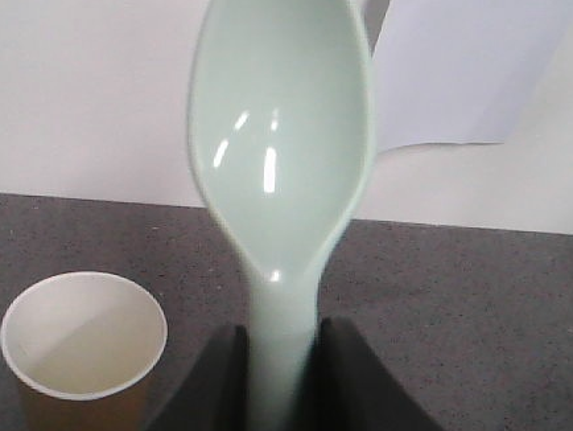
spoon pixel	(281, 151)
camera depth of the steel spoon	can't see any steel spoon
